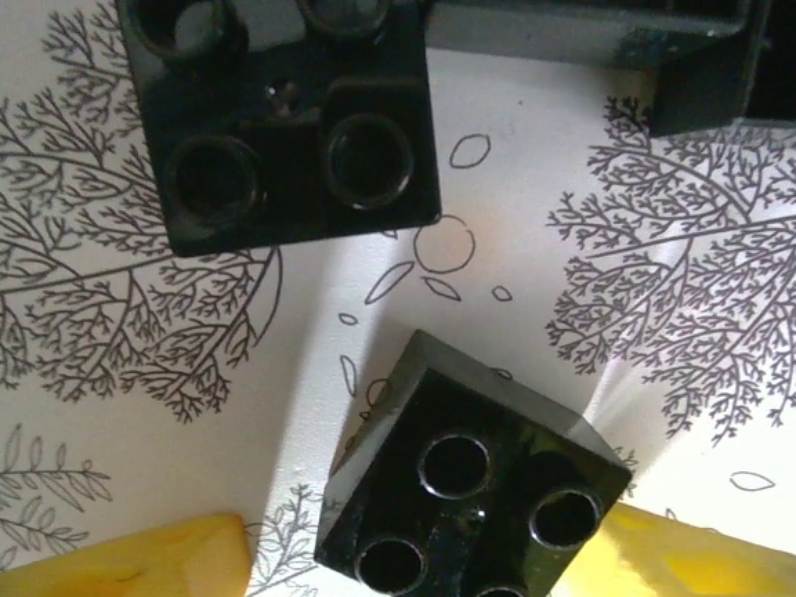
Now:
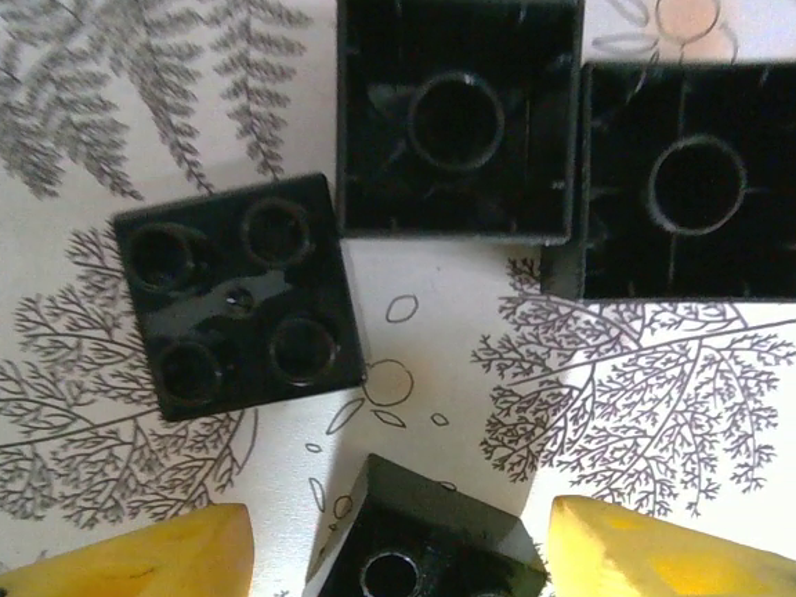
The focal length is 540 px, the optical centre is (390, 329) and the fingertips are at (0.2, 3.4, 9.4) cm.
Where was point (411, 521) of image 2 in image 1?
[480, 401]
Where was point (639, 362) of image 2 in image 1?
[744, 241]
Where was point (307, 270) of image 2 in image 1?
[382, 47]
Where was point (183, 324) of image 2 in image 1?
[205, 118]
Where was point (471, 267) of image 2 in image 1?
[561, 104]
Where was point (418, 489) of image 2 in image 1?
[476, 371]
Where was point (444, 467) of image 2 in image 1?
[501, 352]
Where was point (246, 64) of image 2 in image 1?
out of view
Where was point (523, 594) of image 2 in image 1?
[605, 493]
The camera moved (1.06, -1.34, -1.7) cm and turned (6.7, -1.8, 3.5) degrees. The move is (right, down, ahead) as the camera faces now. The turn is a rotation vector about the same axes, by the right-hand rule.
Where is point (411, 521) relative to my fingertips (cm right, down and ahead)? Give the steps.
In image 1: (480, 401)
Lens distortion: small
Corrected for the turn = (480, 401) rotated by (-6.7, 1.8, -3.5) degrees = (506, 461)
Parallax in x = 506 − 411 = 95 px
Pixels from centre = 506 − 390 = 116 px
Depth = (focal length × move right − pixels from centre × move ahead) ÷ parallax = (540 × 1.06 − 116 × (-1.7)) ÷ 95 = (572.4 − (-197.2)) ÷ 95 = 769.6 ÷ 95 = 8.1 cm
Right of the camera = (x − centre x) × depth ÷ focal length = (411 − 390) × 8.1 ÷ 540 = 0.3 cm
Down from the camera = (y − centre y) × depth ÷ focal length = (521 − 329) × 8.1 ÷ 540 = 2.9 cm
Offset = (right, down, depth) − fingertips = (0.3, 2.9, 8.1) − (0.2, 3.4, 9.4) = (0.1, -0.5, -1.3) cm
Between the fingers? maybe
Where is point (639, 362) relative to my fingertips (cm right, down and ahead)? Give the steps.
In image 1: (744, 241)
Lens distortion: small
Corrected for the turn = (744, 241) rotated by (-6.7, 1.8, -3.5) degrees = (759, 282)
Parallax in x = 759 − 639 = 120 px
Pixels from centre = 759 − 390 = 369 px
Depth = (focal length × move right − pixels from centre × move ahead) ÷ parallax = (540 × 1.06 − 369 × (-1.7)) ÷ 120 = (572.4 − (-627.3)) ÷ 120 = 1199.7 ÷ 120 = 10.0 cm
Right of the camera = (x − centre x) × depth ÷ focal length = (639 − 390) × 10.0 ÷ 540 = 4.6 cm
Down from the camera = (y − centre y) × depth ÷ focal length = (362 − 329) × 10.0 ÷ 540 = 0.6 cm
Offset = (right, down, depth) − fingertips = (4.6, 0.6, 10.0) − (0.2, 3.4, 9.4) = (4.4, -2.8, 0.6) cm
Between the fingers? no
